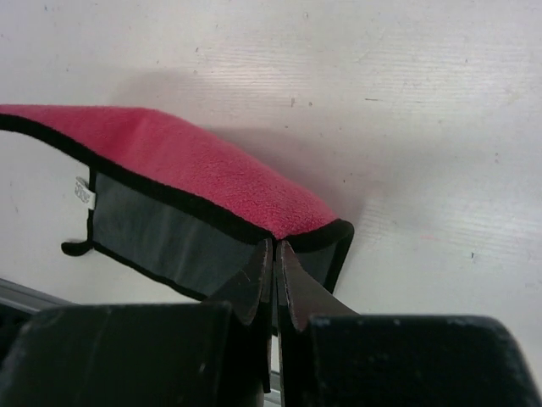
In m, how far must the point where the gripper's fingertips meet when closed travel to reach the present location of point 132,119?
0.131

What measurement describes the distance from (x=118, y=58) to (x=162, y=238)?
0.187 metres

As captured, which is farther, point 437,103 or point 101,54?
point 101,54

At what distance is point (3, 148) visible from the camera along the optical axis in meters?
0.418

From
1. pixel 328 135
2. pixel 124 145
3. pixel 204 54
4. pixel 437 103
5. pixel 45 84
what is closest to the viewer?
pixel 124 145

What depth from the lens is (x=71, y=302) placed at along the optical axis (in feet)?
1.444

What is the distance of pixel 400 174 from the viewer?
0.851ft

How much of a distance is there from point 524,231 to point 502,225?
14 mm

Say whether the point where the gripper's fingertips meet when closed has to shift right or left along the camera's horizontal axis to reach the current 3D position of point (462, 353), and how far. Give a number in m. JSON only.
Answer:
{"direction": "right", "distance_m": 0.019}

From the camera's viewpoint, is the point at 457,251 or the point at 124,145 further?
the point at 457,251

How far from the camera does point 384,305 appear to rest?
0.947 feet

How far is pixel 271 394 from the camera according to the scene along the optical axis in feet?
1.129

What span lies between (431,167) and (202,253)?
22.7cm

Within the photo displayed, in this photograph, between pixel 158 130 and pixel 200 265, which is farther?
pixel 200 265

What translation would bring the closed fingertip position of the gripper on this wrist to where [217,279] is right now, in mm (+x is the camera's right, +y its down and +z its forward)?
(-61, 54, 193)

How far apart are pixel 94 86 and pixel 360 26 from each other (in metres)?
0.273

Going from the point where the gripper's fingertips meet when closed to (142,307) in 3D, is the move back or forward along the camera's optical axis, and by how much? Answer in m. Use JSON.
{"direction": "back", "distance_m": 0.115}

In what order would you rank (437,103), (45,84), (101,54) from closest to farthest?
(437,103), (101,54), (45,84)

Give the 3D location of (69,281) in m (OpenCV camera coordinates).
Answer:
(-0.274, 0.095, 0.432)

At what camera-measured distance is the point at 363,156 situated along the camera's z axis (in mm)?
266

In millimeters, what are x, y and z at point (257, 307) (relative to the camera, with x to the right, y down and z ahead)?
(-5, 23, 78)

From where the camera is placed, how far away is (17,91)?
38.7cm

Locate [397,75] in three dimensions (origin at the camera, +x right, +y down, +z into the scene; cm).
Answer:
(8.8, -9.9, 24.4)

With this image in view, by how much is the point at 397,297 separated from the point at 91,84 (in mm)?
368

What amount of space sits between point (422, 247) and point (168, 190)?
198mm

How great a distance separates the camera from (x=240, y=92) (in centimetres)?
29.0

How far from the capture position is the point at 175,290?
0.365m
